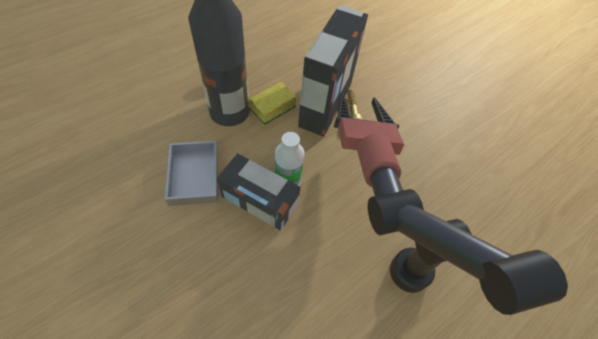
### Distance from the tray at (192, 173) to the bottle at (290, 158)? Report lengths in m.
Taking depth into account, the bottle at (290, 158) and the tray at (192, 173) are 0.215 meters apart.

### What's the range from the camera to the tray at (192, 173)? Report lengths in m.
The z-distance from the camera to the tray at (192, 173) is 0.700 meters.

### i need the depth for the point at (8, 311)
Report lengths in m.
In camera coordinates, the point at (8, 311) has a depth of 0.552 meters.

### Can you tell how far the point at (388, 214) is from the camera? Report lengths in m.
The estimated depth of the point at (388, 214) from the camera is 0.457 meters.

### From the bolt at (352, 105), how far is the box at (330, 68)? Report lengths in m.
The box at (330, 68) lies at a distance from the bolt at (352, 105) of about 0.192 meters.

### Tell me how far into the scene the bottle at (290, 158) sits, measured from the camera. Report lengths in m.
The distance from the camera to the bottle at (290, 158) is 0.609 meters.

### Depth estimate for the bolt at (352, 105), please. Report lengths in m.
Looking through the camera, the bolt at (352, 105) is about 0.794 meters away.

